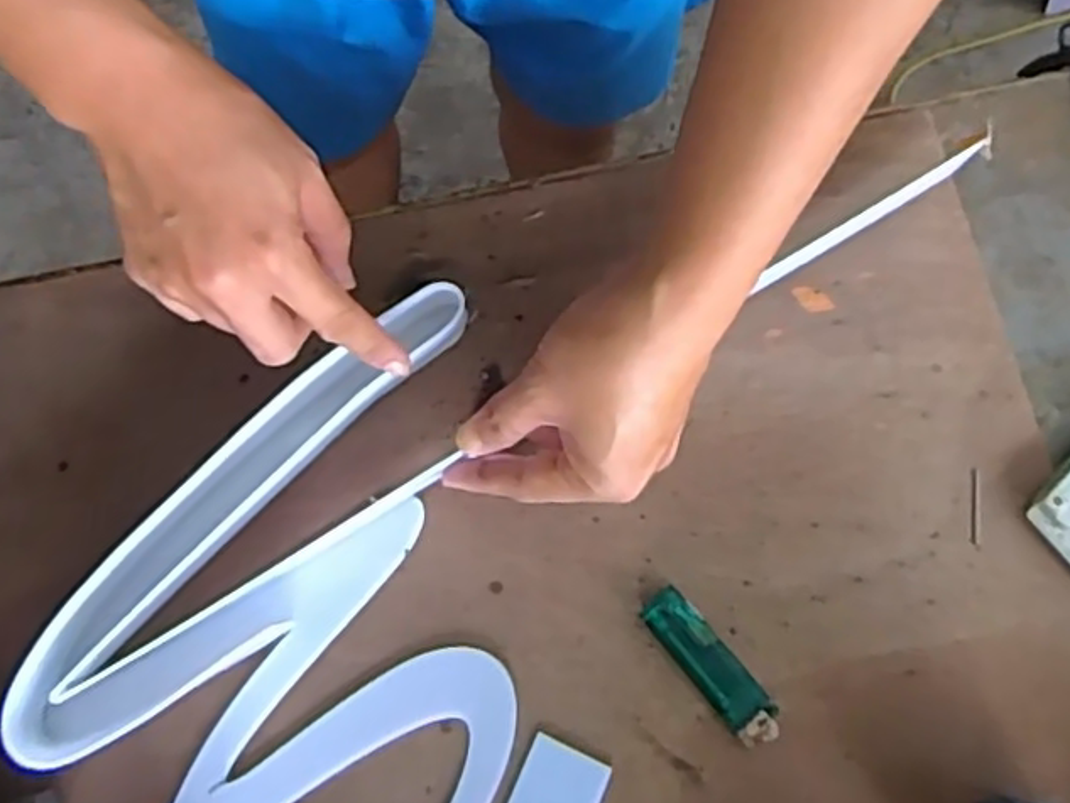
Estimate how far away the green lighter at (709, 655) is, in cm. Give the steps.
Opposite edges: (652, 593), (771, 740)
Physical size ≈ 9.1 cm
Size in pixels = √((771 - 652)² + (740 - 593)²) = 189 px
Focal length ≈ 970 px
Depth = focal length × physical size / size in pixels = 970 × 9.1 / 189 = 46.7 cm
